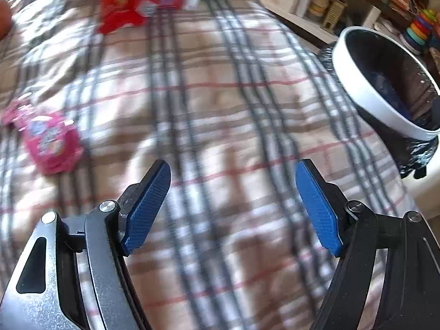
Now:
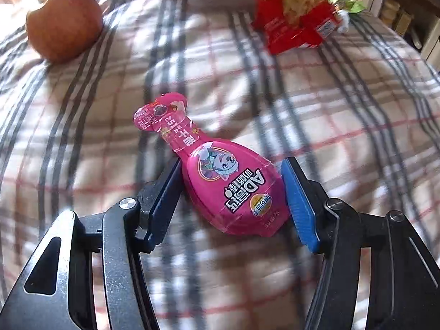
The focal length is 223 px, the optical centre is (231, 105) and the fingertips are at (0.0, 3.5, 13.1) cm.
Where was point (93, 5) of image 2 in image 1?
[4, 8]
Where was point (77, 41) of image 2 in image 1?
out of view
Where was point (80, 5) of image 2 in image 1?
out of view
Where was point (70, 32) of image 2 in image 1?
out of view
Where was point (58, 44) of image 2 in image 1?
out of view
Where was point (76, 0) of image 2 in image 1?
out of view
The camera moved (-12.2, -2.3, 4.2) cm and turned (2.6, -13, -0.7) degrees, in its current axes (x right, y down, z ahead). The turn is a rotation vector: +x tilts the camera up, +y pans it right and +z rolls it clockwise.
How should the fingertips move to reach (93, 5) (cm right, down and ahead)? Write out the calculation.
Match in image 1: (4, 8)
Lens distortion: too large to triangulate
Depth ~ 19.1 cm
Right of the camera ~ -15.0 cm
Down from the camera ~ -10.8 cm
From the fingertips = (right, down, depth) - fingertips = (-15.0, -10.8, 19.1) - (0.0, 3.5, 13.1) = (-15.0, -14.3, 6.0) cm
Between the fingers? no
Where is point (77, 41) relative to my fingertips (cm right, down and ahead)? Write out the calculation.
Match in image 1: out of view, so can't triangulate
Depth ~ 18.2 cm
Right of the camera ~ -15.8 cm
Down from the camera ~ -6.6 cm
From the fingertips = (right, down, depth) - fingertips = (-15.8, -6.6, 18.2) - (0.0, 3.5, 13.1) = (-15.8, -10.1, 5.1) cm
Between the fingers? no
